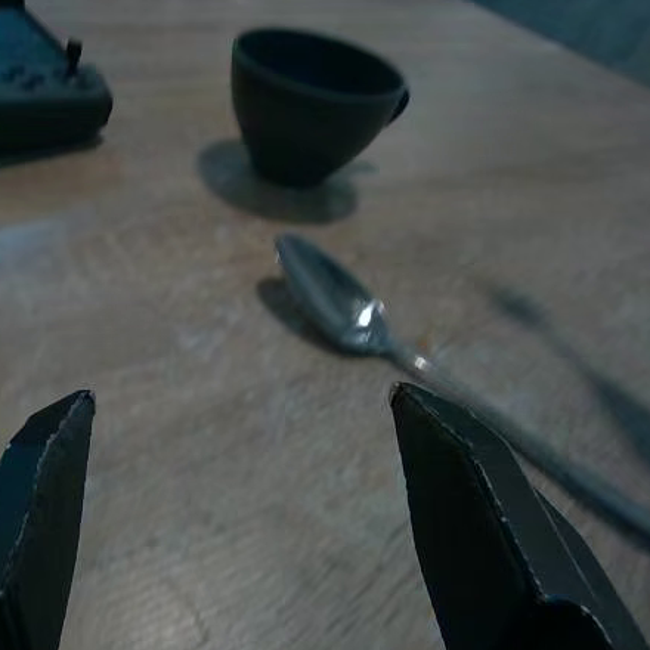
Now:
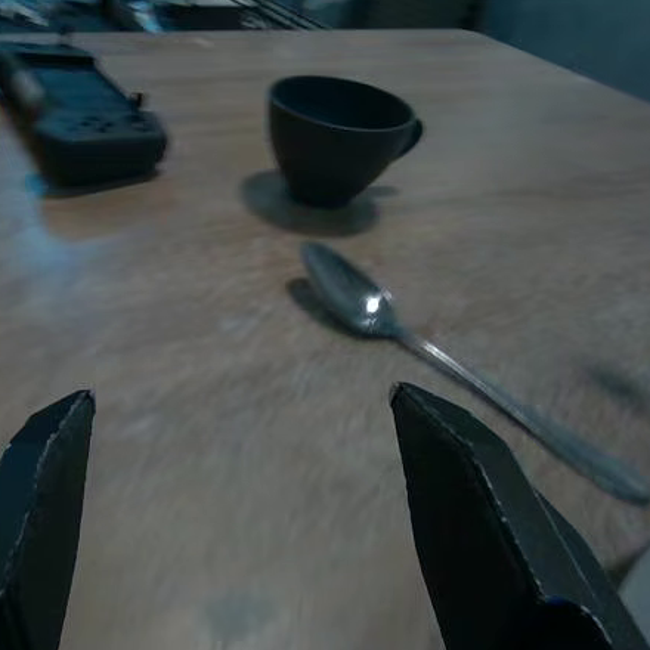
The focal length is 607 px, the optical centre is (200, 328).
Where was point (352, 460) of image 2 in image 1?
[348, 525]
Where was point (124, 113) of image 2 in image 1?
[57, 65]
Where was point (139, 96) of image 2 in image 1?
[77, 47]
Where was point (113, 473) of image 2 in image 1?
hidden
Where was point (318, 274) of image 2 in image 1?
[296, 274]
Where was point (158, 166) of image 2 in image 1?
[99, 132]
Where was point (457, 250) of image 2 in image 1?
[446, 241]
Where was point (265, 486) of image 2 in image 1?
[243, 571]
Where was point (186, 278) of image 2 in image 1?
[136, 279]
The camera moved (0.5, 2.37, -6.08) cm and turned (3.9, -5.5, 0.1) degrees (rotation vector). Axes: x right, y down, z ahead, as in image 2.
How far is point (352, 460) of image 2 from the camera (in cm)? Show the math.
In image 1: (348, 525)
Lens distortion: small
Corrected for the turn = (348, 525) rotated by (-3.9, 5.5, -0.1) degrees = (417, 578)
Disparity in y = 578 - 460 = 118 px
Pixels from centre = 578 - 328 = 250 px
Depth = (focal length * move down - pixels from centre * move ahead) / disparity = (607 * 2.37 - 250 * (-6.08)) / 118 = (1438.59 - (-1520)) / 118 = 2958.59 / 118 = 25.1 cm
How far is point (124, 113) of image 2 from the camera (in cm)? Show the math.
In image 1: (57, 65)
Lens distortion: small
Corrected for the turn = (57, 65) rotated by (-3.9, 5.5, -0.1) degrees = (120, 117)
Disparity in x = 120 - 124 = -4 px, too small to triangulate
Estimated depth ≈ 39.8 cm
